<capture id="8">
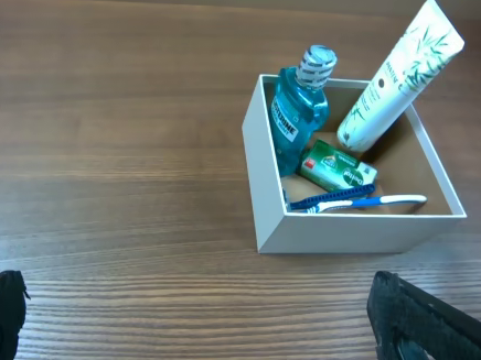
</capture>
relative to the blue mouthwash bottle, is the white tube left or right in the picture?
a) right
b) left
a

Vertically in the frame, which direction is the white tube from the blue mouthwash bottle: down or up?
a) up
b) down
a

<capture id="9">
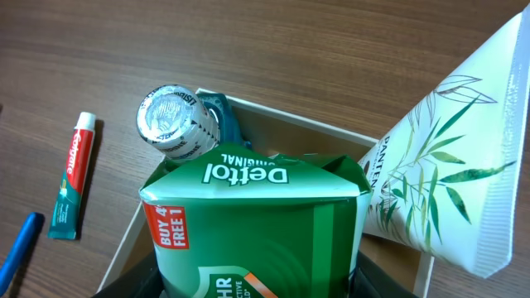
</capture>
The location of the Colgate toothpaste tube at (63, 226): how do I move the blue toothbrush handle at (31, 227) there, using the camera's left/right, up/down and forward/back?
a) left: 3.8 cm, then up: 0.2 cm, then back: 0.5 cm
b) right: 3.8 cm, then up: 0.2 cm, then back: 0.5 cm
b

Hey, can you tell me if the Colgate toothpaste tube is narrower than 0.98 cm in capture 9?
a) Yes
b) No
b

